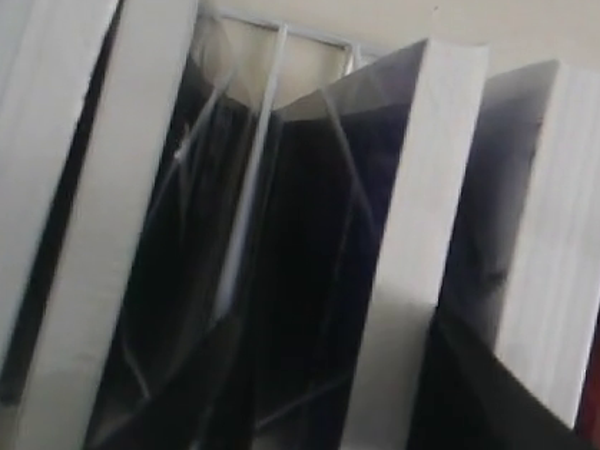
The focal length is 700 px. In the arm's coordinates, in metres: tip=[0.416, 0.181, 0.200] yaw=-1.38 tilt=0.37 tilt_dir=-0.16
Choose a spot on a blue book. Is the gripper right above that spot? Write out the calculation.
Blue book: at (414, 231)
Where the gripper would land: (343, 367)
Offset right in the image ≈ 0.012 m
Offset up in the image ≈ 0.023 m
Image right, in the arm's axes = (cos(yaw), sin(yaw)) = (cos(-1.38), sin(-1.38)) = (0.190, -0.982)
Image up, in the arm's axes = (-sin(yaw), cos(yaw)) = (0.982, 0.190)
Move = offset right × image right + offset up × image up = 0.012 × (0.190, -0.982) + 0.023 × (0.982, 0.190) = (0.025, -0.007) m
Target = tip + move = (0.416, 0.181) + (0.025, -0.007) = (0.441, 0.174) m
Length of the move = √(0.025² + (-0.007)²) = 0.026 m
Lined up (within 0.02 m)? 0.026 ≥ 0.02, so no
